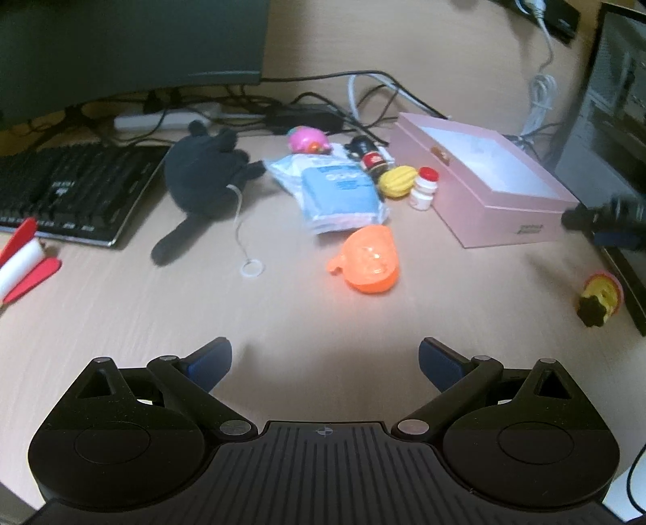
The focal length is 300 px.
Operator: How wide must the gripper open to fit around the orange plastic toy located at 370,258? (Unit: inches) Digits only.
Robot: 1.9
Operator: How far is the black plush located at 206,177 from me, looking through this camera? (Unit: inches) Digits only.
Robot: 8.8
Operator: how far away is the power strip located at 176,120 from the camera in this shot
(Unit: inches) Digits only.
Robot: 15.3
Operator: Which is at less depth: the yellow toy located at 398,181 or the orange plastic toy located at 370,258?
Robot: orange plastic toy
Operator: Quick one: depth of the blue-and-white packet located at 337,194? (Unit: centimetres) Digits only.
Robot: 23.7
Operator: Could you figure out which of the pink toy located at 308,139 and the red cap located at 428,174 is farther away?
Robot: pink toy
